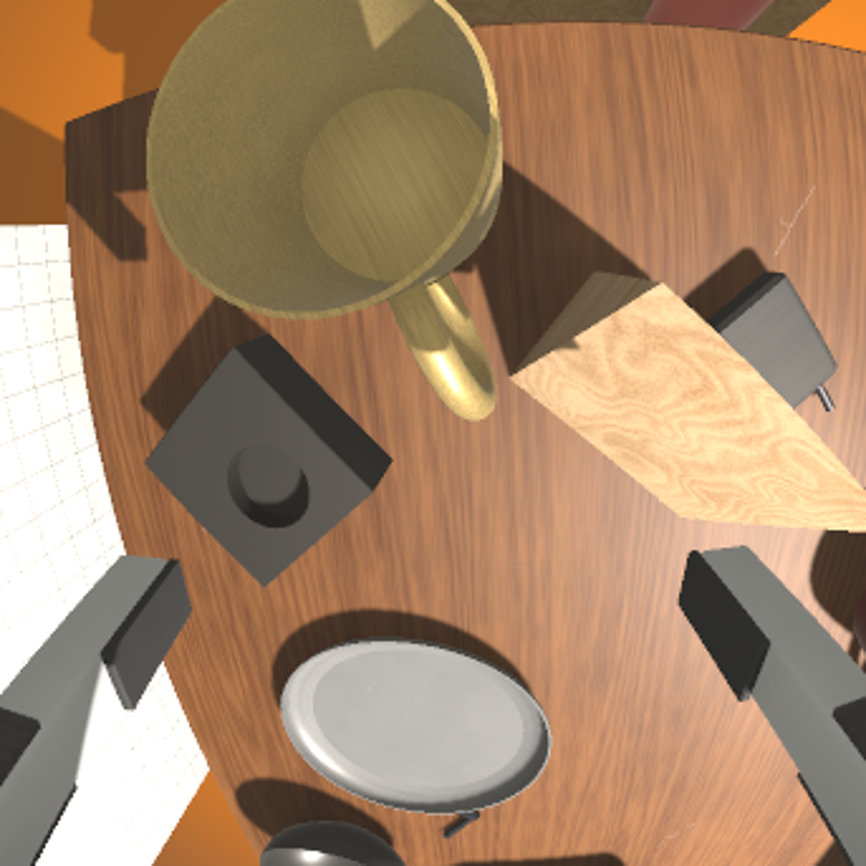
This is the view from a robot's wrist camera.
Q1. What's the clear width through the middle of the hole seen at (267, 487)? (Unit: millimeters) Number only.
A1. 36

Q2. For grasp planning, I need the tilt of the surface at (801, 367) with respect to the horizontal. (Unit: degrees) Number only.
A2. 0

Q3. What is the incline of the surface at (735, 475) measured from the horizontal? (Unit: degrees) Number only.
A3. 62

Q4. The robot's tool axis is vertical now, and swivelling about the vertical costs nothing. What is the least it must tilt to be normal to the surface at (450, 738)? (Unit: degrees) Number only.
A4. 0

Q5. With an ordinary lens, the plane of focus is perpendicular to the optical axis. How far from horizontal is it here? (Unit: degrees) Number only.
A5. 20

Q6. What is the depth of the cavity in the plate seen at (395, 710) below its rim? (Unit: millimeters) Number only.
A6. 11

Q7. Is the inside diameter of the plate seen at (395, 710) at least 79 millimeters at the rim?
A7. Yes.

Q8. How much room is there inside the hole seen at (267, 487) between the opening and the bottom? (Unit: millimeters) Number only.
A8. 11

